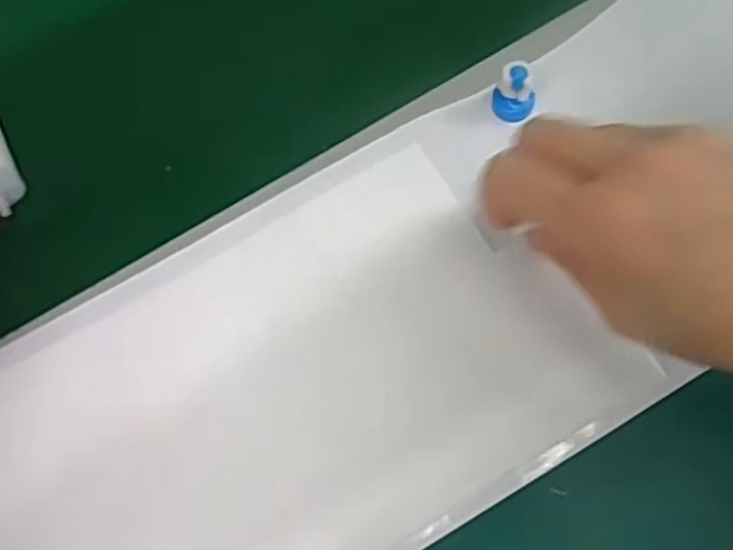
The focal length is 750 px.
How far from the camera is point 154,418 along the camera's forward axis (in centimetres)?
29.5

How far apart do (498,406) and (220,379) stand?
0.108 metres

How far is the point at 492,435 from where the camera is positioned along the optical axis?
28.1cm

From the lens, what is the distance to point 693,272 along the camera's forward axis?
21.1 cm

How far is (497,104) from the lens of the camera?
0.325m

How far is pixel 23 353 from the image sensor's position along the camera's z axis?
0.311 meters

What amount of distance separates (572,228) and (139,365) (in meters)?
0.179

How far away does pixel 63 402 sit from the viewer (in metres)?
0.301

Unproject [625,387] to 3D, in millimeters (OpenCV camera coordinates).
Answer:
(97, 42, 278)

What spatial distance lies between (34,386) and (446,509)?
0.170m

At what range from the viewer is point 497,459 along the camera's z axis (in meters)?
0.279

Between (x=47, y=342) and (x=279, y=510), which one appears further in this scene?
(x=47, y=342)

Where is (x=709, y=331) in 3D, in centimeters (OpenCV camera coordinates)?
(10.1, 1.7, 21.7)

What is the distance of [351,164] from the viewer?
0.315 metres

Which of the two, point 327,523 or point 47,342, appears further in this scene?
point 47,342

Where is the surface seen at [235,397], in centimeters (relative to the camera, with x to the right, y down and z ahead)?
(-5.1, 4.7, 29.3)

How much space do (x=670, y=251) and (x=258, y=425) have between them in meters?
0.164

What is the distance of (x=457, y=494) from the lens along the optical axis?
0.912 ft

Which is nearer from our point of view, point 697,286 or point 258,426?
point 697,286

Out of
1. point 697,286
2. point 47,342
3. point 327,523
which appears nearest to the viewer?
point 697,286

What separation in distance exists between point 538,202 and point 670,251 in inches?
1.62

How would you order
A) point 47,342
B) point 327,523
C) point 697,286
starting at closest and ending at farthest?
point 697,286
point 327,523
point 47,342
